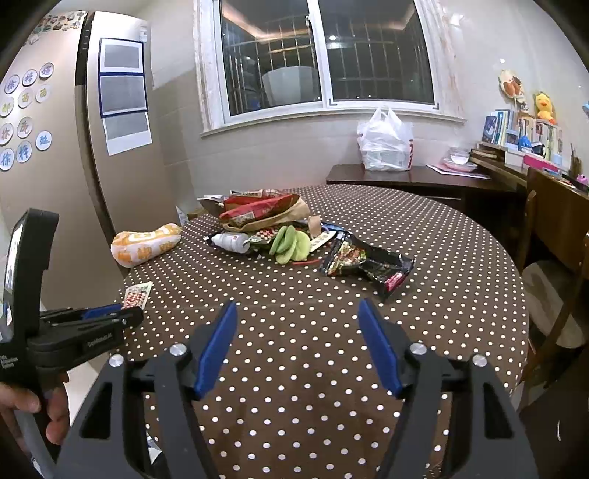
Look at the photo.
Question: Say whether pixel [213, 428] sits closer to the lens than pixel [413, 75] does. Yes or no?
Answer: yes

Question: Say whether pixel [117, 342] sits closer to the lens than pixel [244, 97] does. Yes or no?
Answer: yes

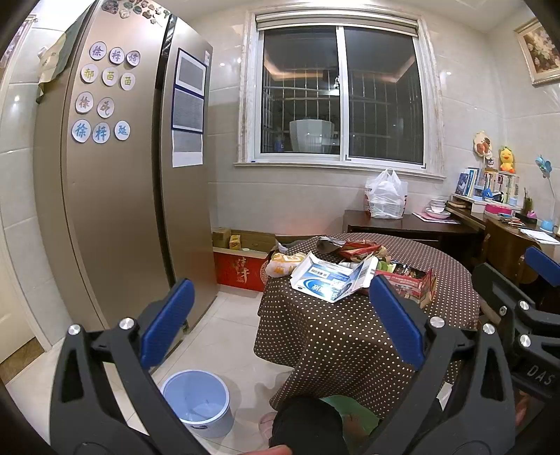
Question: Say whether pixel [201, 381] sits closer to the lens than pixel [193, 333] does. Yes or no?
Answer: yes

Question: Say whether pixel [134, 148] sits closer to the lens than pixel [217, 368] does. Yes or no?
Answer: yes

